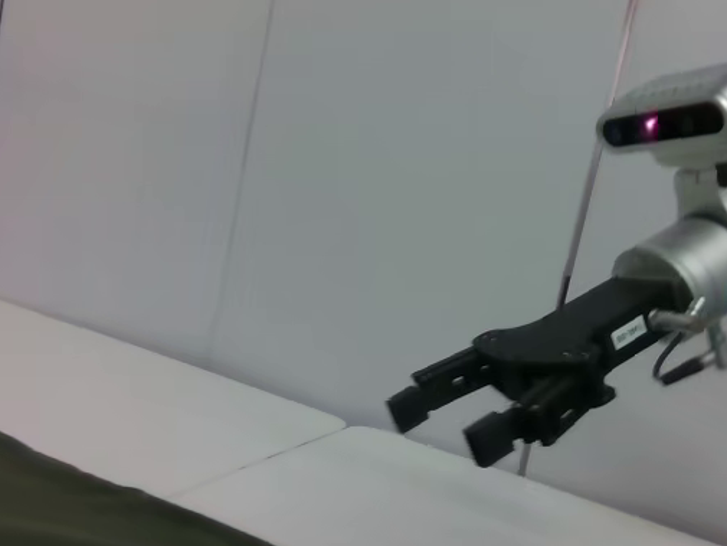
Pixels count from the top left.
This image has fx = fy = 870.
[INFO] depth reading for the point at 236,471: 683 millimeters
[INFO] the point at 694,56 range from camera: 744 millimeters
[INFO] camera depth of the point at 688,464: 752 millimeters
